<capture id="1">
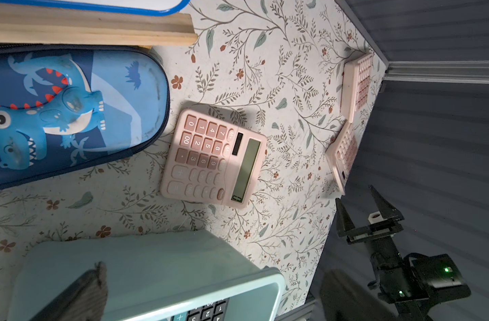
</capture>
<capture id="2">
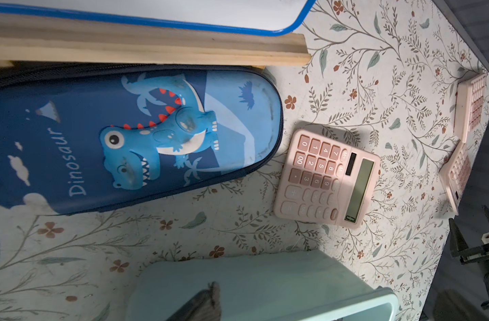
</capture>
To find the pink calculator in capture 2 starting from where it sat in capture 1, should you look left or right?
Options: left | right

right

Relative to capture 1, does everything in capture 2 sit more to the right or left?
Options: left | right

right

